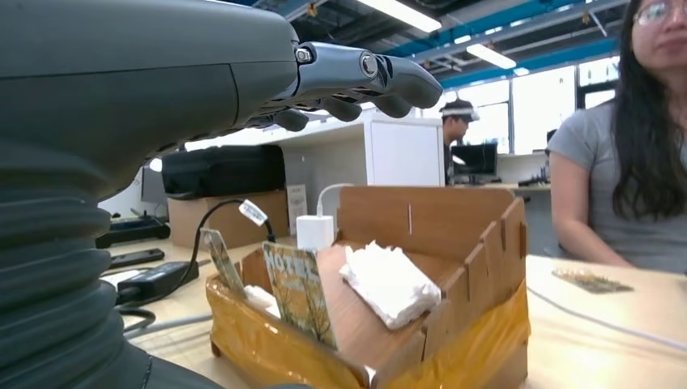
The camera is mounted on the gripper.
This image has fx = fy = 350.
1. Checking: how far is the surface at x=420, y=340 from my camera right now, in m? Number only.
0.160
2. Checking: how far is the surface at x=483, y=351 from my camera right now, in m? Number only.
0.202
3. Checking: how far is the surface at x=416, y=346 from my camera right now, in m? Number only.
0.159
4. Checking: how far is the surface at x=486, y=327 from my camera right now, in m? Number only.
0.203
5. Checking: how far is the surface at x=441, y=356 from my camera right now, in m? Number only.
0.176
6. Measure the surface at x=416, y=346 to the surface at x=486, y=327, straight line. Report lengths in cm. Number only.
6.7
